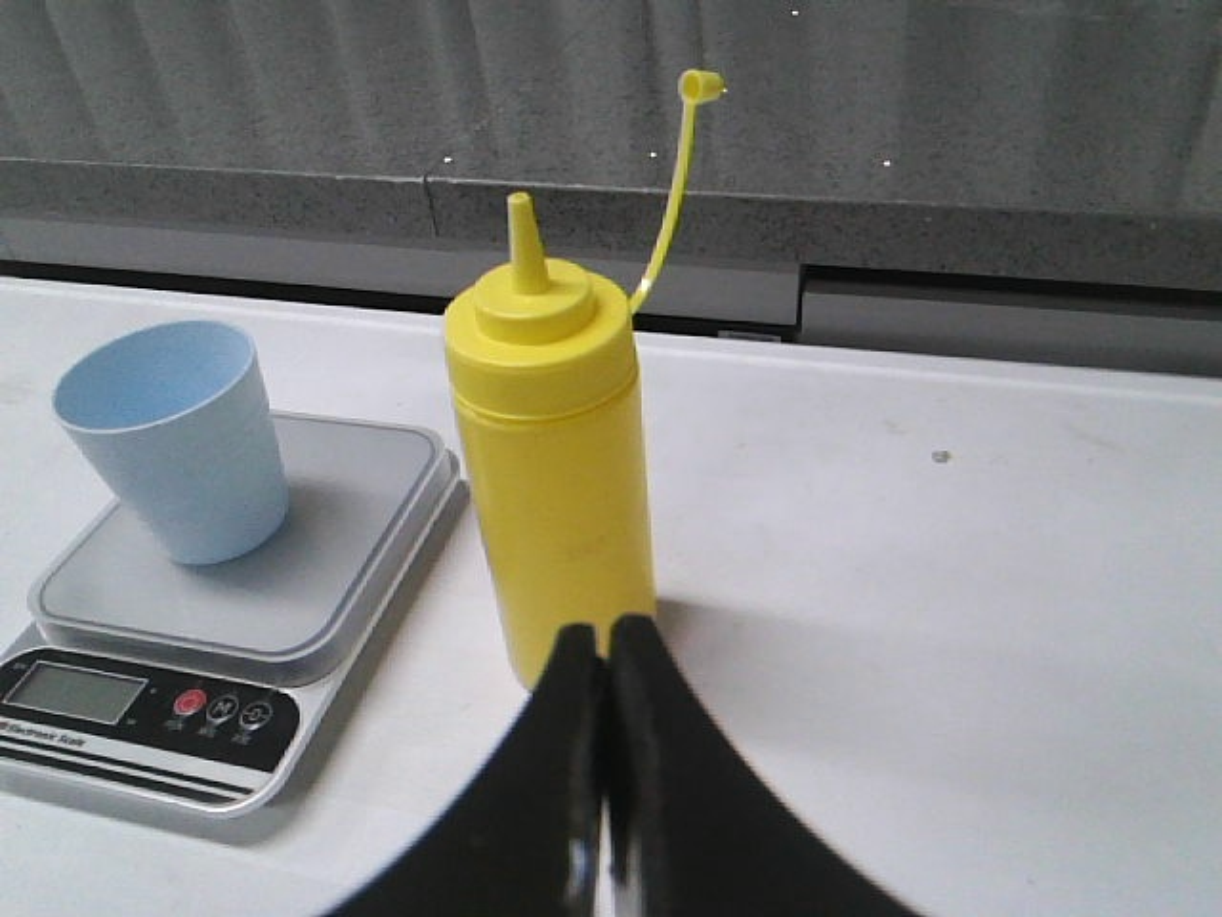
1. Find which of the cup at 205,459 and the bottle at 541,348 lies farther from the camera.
The cup is more distant.
